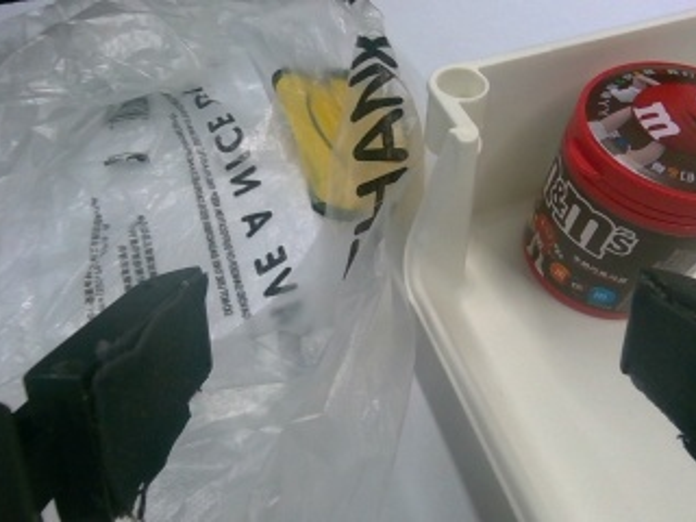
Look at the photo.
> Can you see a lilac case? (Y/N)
N
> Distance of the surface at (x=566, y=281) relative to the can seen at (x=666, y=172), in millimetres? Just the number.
59
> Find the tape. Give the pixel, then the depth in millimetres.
Not visible
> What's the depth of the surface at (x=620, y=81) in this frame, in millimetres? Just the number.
151
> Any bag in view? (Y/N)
Y
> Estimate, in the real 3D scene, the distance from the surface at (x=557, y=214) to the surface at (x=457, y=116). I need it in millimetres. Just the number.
57
